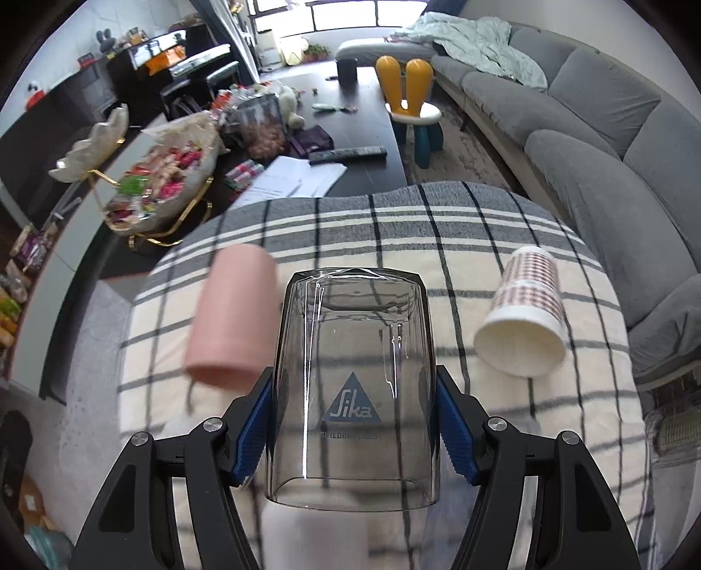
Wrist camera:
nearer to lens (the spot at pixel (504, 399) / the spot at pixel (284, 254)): The spot at pixel (504, 399).
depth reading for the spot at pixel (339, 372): 4 in.
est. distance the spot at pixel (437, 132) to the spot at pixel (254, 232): 47 in.
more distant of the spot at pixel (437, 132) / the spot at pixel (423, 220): The spot at pixel (437, 132).
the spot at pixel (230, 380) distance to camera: 7 in.
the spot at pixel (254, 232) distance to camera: 11 in.
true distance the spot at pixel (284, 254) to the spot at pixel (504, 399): 10 in.
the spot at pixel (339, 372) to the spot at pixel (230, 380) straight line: 5 in.
